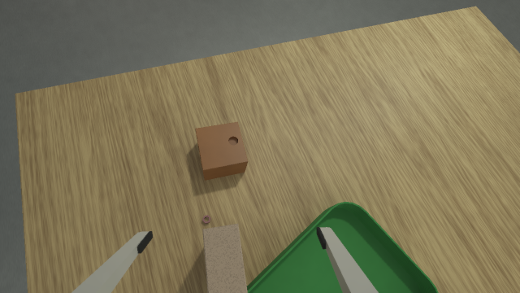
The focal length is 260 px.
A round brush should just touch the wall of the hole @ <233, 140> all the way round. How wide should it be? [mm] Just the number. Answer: 13
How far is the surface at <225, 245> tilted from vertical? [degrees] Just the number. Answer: 90
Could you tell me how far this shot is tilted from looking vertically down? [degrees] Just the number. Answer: 26
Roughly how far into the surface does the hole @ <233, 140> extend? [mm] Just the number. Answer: 5
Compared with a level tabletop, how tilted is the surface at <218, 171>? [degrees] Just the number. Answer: 89
